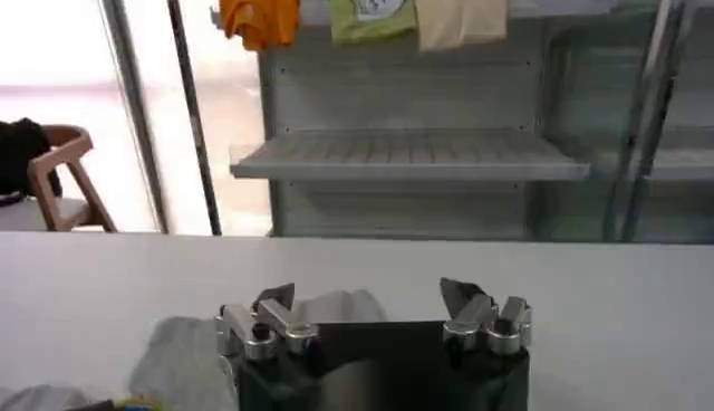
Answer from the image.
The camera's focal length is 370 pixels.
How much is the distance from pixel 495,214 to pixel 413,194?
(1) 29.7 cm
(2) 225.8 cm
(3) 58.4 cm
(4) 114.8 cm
1
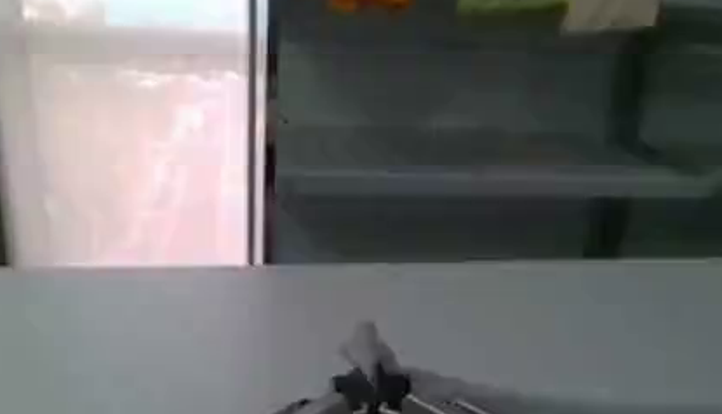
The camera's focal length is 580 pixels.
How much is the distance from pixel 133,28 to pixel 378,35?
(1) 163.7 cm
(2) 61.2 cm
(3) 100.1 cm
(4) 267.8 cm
2
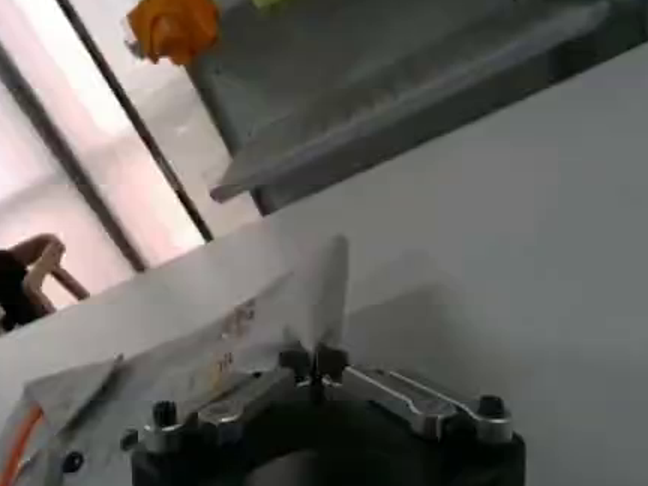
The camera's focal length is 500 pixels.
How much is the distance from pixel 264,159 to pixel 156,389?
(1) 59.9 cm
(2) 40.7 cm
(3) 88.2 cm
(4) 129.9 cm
3
